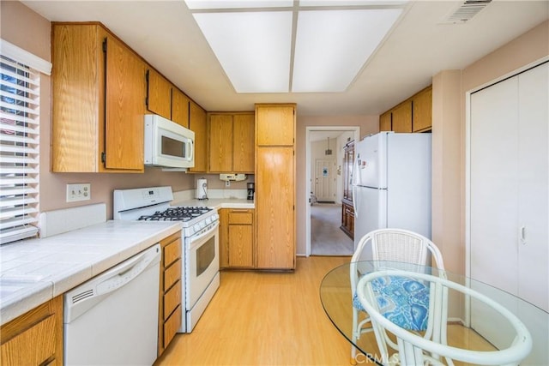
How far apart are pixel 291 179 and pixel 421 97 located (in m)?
1.73

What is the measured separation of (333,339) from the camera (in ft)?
5.67

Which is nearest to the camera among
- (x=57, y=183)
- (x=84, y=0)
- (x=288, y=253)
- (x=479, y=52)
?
(x=84, y=0)

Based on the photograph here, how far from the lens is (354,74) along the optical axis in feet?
6.45

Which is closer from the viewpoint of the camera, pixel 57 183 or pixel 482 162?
pixel 57 183

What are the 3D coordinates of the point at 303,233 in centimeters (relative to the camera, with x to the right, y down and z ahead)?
(47, 83, 354)

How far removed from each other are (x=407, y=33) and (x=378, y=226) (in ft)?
5.56

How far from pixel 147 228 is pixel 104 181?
604 mm

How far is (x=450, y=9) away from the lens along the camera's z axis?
1216 millimetres

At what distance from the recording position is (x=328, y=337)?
1757 millimetres

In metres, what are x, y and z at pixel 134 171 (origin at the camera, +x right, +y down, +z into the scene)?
(-1.10, -0.09, 1.70)

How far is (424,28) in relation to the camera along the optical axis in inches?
54.5

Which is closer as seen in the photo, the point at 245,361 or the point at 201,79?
the point at 245,361

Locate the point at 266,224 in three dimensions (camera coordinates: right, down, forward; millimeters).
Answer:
(-108, 548, 2871)

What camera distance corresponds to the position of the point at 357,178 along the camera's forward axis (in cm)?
290

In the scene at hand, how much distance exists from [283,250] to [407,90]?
7.88 feet

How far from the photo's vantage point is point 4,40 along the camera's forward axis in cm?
112

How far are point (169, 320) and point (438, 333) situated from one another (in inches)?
68.9

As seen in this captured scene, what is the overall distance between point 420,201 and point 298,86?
175 centimetres

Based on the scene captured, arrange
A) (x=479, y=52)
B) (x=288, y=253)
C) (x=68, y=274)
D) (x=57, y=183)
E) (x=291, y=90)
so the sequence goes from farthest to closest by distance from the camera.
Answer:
(x=288, y=253) → (x=291, y=90) → (x=479, y=52) → (x=57, y=183) → (x=68, y=274)

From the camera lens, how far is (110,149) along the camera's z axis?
146cm

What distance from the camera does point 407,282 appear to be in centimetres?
147
